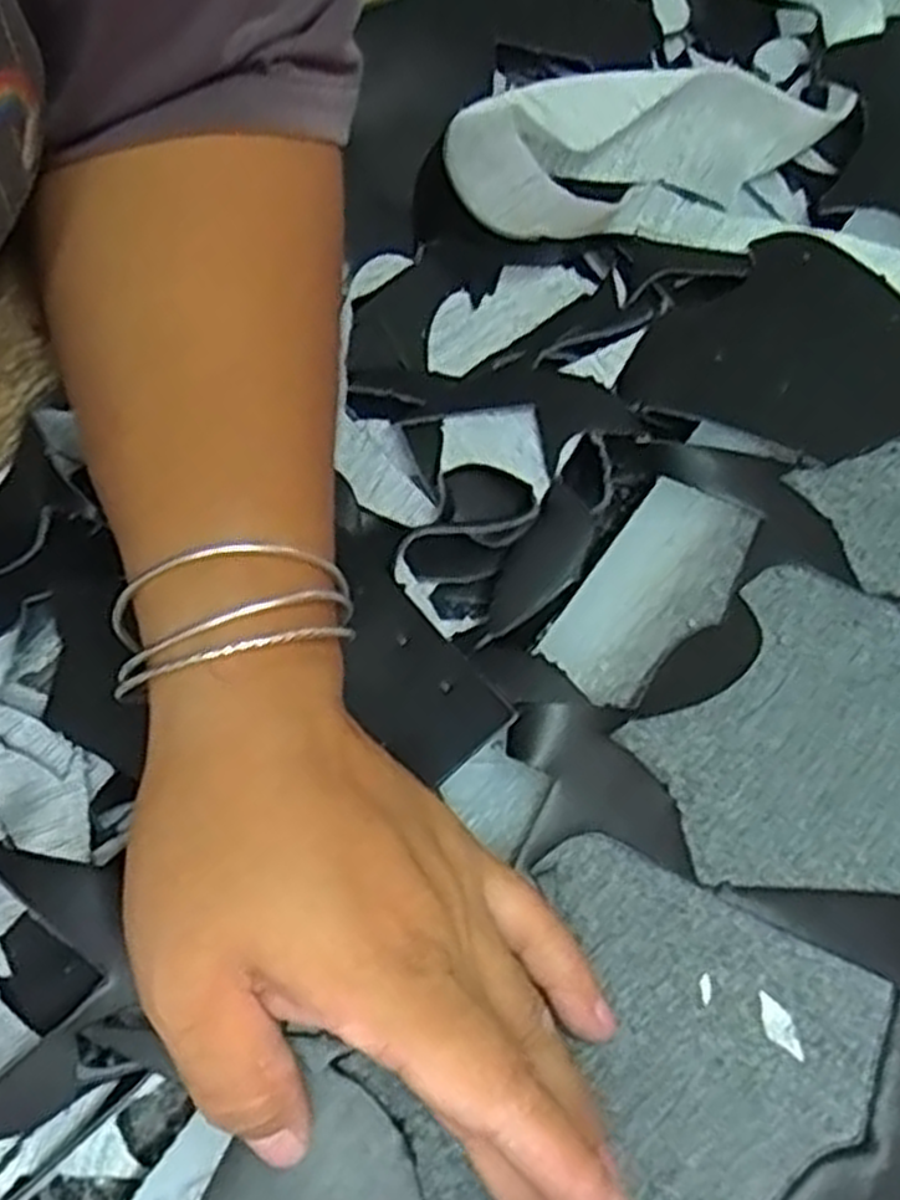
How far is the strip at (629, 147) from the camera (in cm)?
39.0
